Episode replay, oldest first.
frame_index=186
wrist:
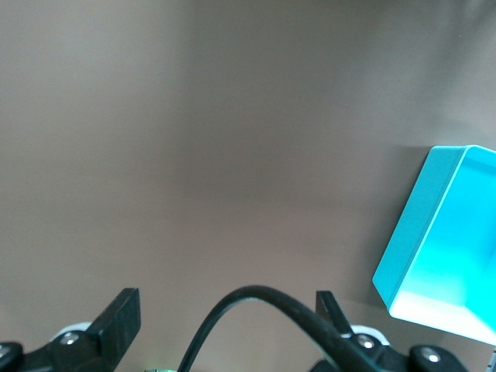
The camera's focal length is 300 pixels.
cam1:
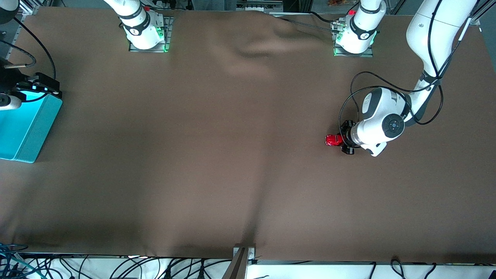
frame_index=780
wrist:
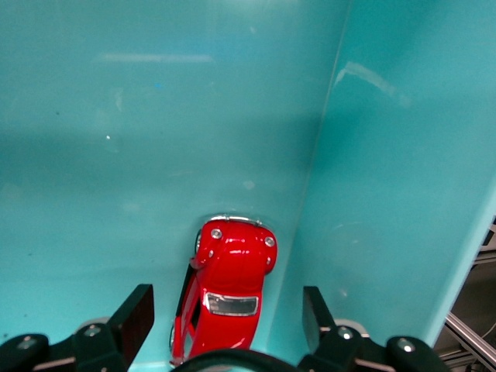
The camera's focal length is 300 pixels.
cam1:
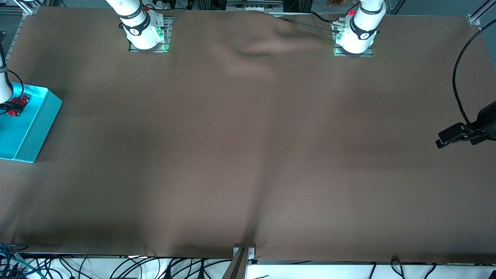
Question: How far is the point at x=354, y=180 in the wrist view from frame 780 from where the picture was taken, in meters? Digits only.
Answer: 0.15

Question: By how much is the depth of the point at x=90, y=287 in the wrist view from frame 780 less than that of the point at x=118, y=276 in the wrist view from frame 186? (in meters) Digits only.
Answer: 0.40

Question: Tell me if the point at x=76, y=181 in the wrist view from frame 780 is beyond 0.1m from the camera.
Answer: Yes

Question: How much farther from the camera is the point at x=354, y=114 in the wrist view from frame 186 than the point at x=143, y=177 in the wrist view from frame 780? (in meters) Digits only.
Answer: 0.35

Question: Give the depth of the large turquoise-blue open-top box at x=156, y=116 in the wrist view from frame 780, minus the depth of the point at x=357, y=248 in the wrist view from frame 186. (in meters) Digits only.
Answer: -0.42

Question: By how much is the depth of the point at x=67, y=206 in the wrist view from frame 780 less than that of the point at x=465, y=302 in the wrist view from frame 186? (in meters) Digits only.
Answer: 0.45

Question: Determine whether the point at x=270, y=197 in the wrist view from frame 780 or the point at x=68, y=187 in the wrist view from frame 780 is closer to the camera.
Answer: point at x=68, y=187 in the wrist view from frame 780

